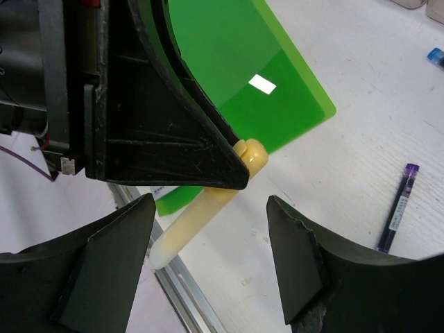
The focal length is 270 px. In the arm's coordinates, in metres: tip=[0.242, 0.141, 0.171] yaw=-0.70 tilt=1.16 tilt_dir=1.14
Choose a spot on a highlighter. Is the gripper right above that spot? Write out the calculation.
Highlighter: at (198, 219)
Going straight down, the gripper lands at: (293, 211)
Gap right in the image ≈ -0.026 m
Gap up in the image ≈ -0.009 m
Image right, in the arm's axes = (cos(yaw), sin(yaw)) = (cos(-0.70), sin(-0.70)) = (0.765, -0.644)
Image up, in the arm's axes = (-sin(yaw), cos(yaw)) = (0.644, 0.765)
Move = gap right × image right + gap up × image up = -0.026 × (0.765, -0.644) + (-0.009) × (0.644, 0.765) = (-0.026, 0.010) m
Target = tip + move = (0.242, 0.141) + (-0.026, 0.010) = (0.216, 0.151) m
Distance to move = √((-0.026)² + 0.010²) = 0.028 m
Lined up (within 0.02 m)? 0.028 ≥ 0.02, so no
